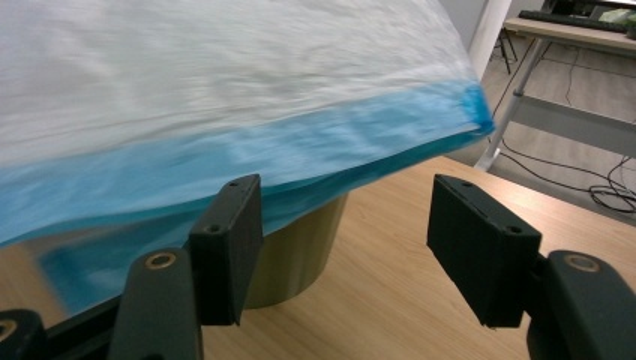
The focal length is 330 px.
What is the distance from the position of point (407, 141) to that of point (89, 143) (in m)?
0.155

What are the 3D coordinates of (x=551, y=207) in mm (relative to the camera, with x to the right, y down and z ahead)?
(308, 37, 427)

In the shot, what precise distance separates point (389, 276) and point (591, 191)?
1907 mm

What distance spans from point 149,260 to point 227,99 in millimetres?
129

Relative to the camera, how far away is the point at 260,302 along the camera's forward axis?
0.853ft

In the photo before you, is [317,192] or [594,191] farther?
[594,191]

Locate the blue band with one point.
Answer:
[261, 161]

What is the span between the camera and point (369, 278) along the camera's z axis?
30.3 cm

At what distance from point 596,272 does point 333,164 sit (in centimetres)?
11.3

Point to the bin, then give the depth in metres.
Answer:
(300, 254), 0.245 metres

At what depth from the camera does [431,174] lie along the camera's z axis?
1.528 feet

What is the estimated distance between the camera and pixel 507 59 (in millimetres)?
3617

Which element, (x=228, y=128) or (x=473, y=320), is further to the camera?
(x=473, y=320)

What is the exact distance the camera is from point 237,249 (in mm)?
74

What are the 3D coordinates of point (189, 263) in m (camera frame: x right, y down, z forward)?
(-0.025, 0.016, 0.063)

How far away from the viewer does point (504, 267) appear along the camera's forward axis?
70 mm

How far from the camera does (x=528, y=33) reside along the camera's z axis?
1.231m

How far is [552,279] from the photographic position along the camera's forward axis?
62mm

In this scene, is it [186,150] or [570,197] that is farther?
[570,197]
